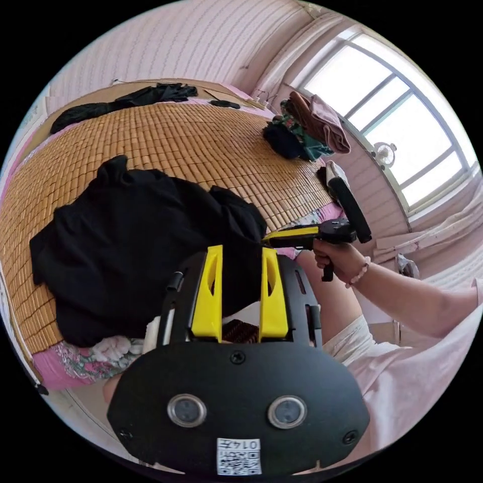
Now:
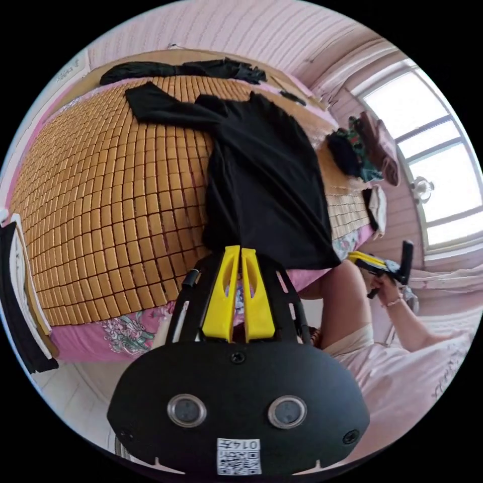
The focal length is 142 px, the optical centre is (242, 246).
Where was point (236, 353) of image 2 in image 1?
on the gripper
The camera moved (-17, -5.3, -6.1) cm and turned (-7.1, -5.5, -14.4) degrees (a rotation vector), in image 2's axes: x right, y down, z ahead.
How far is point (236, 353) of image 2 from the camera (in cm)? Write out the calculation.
Match in image 1: it moves with the camera, so can't triangulate
Depth ~ 4.8 cm
